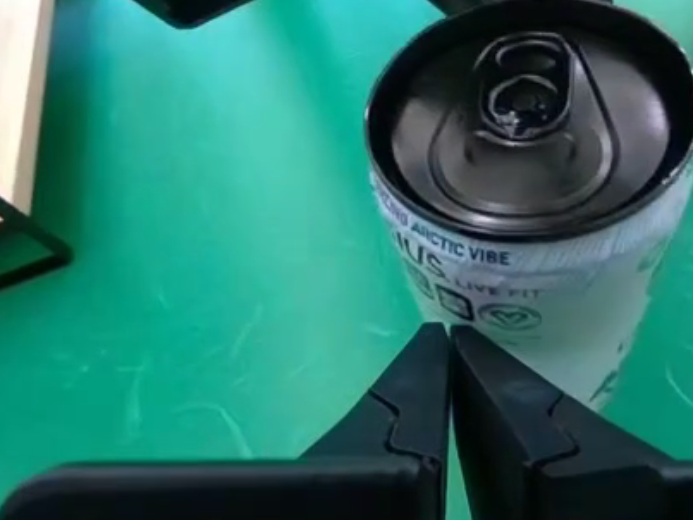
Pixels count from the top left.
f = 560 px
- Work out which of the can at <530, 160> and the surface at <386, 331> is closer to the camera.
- The can at <530, 160>, by the look of it.
